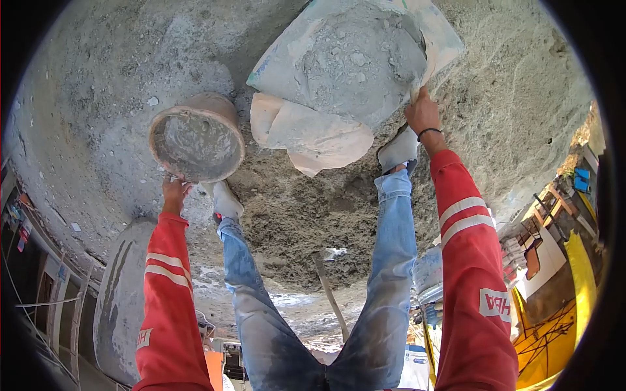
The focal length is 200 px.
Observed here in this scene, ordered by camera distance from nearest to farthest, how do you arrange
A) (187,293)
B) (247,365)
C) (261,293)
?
(187,293) < (247,365) < (261,293)

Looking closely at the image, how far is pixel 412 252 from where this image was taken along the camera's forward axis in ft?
1.51

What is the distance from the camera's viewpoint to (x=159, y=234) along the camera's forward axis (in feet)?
1.10

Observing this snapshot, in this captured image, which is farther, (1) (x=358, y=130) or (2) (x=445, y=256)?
(1) (x=358, y=130)

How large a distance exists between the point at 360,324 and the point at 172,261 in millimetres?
438

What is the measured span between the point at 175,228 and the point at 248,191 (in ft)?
1.54

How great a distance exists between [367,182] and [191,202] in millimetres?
809

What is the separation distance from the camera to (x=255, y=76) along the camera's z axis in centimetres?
43.3

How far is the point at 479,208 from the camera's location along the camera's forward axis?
225 millimetres

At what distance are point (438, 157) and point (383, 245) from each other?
0.916 ft

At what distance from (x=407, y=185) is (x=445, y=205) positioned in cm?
29.0

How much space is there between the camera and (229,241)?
0.71m

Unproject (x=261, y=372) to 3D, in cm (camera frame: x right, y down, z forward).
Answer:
(-11.9, 45.3, 37.6)

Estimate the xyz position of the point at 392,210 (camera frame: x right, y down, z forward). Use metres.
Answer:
(0.242, 0.027, 0.527)

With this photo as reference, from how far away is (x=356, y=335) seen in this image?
1.330ft

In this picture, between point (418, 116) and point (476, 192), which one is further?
point (418, 116)

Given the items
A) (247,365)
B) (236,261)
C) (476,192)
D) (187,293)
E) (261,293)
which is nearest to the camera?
(476,192)

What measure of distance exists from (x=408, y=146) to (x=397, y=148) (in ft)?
0.13

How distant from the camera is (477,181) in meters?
0.84

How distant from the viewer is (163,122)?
43.5cm

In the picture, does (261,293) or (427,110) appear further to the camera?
(261,293)

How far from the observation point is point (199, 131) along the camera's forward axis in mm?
507

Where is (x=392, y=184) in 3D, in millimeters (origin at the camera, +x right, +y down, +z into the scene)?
(256, -51, 558)
